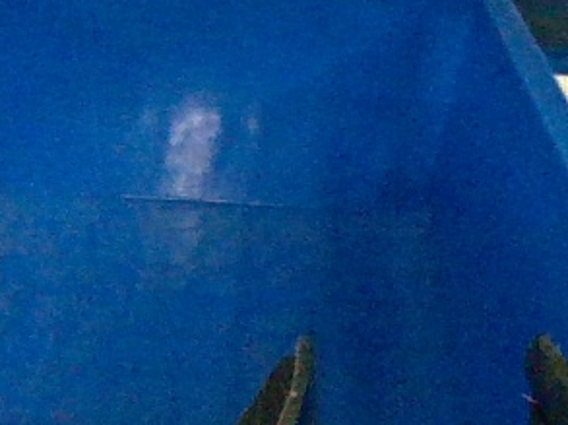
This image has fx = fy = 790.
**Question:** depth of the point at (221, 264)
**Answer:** 0.503m, roughly.

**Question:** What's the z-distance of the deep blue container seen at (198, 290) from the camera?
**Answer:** The deep blue container seen at (198, 290) sits about 0.484m away.

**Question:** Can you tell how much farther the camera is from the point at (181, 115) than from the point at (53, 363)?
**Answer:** Roughly 0.079m farther from the camera.

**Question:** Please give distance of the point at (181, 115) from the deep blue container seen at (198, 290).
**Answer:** Estimated: 0.115m.

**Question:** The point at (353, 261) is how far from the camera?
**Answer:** Its depth is about 0.507m.

